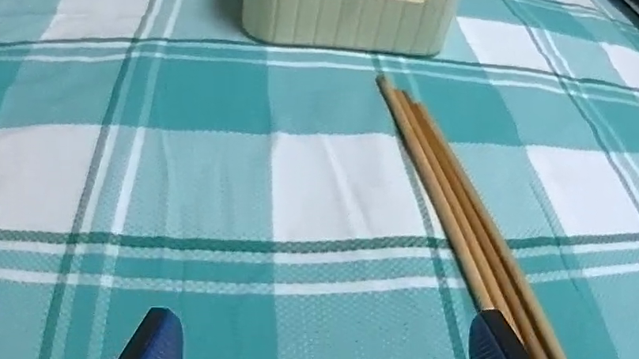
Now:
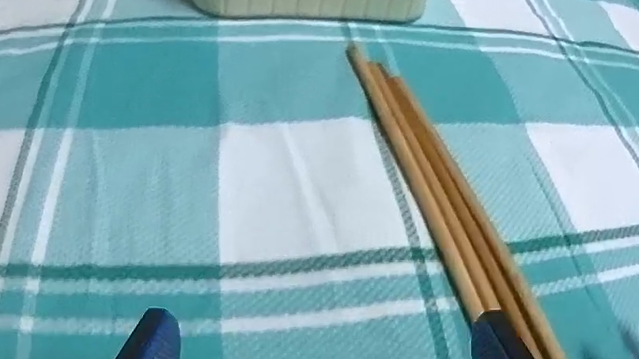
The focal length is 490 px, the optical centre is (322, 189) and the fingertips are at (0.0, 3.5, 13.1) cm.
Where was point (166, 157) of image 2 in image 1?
[227, 156]
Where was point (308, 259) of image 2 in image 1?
[344, 241]
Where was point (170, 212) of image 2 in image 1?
[232, 199]
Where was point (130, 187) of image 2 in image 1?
[196, 177]
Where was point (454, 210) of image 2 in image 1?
[464, 213]
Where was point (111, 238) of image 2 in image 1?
[182, 216]
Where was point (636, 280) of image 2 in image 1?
[616, 277]
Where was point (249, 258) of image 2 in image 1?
[297, 238]
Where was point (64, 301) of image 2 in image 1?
[141, 264]
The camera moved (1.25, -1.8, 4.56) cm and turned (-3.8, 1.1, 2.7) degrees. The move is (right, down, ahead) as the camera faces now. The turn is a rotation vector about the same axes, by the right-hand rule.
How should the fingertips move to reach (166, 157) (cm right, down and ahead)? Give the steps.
In image 1: (227, 156)
Lens distortion: too large to triangulate
Depth ≈ 21.0 cm
Right of the camera ≈ -7.0 cm
Down from the camera ≈ -1.4 cm
From the fingertips = (right, down, depth) − fingertips = (-7.0, -1.4, 21.0) − (0.0, 3.5, 13.1) = (-7.0, -4.9, 7.9) cm
Between the fingers? no
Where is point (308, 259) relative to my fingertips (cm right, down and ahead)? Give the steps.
In image 1: (344, 241)
Lens distortion: small
Without the rotation = (344, 241) rotated by (3.8, -1.1, -2.7) degrees = (336, 207)
Disparity in y = 207 − 259 = -52 px
Pixels from centre = 207 − 189 = 18 px
Depth = (focal length × move down − pixels from centre × move ahead) / disparity = (490 × (-1.8) − 18 × 4.56) / (-52) = (-882 − 82.08) / (-52) = -964.08 / (-52) = 18.5 cm
Right of the camera = (x − centre x) × depth / focal length = (308 − 322) × 18.5 / 490 = -0.5 cm
Down from the camera = (y − centre y) × depth / focal length = (259 − 189) × 18.5 / 490 = 2.6 cm
From the fingertips = (right, down, depth) − fingertips = (-0.5, 2.6, 18.5) − (0.0, 3.5, 13.1) = (-0.5, -0.9, 5.4) cm
Between the fingers? no
